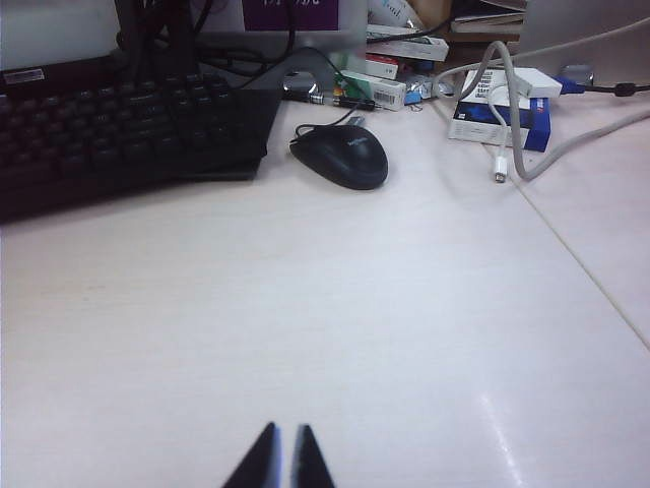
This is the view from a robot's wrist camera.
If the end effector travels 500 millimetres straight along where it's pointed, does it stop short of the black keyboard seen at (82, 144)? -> Nope
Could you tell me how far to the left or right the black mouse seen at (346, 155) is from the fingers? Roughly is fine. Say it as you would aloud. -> Eighteen millimetres right
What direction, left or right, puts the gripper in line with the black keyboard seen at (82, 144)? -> Left
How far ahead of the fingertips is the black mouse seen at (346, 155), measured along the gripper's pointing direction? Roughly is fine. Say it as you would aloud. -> Three hundred twenty-seven millimetres
